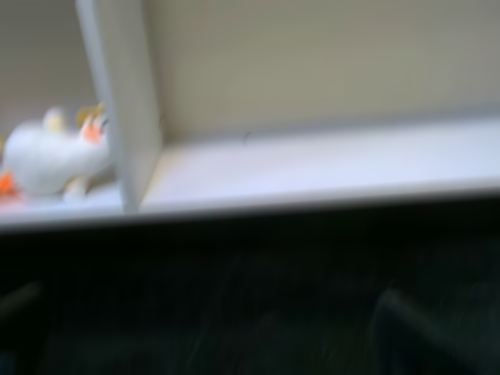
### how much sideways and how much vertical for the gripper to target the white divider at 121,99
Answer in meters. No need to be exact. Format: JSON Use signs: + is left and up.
{"left_m": 0.08, "up_m": 0.00}

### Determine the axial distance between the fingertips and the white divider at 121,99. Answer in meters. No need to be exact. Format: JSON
{"result_m": 0.22}

